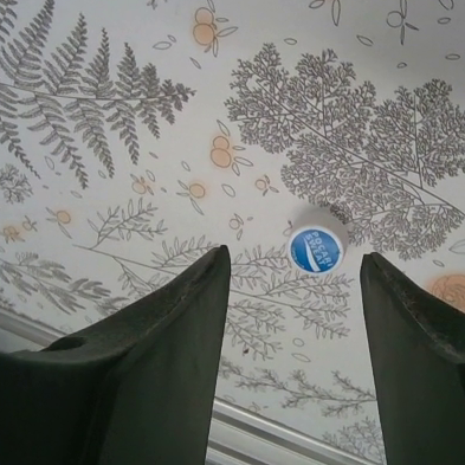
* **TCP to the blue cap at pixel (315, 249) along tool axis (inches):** 1.9
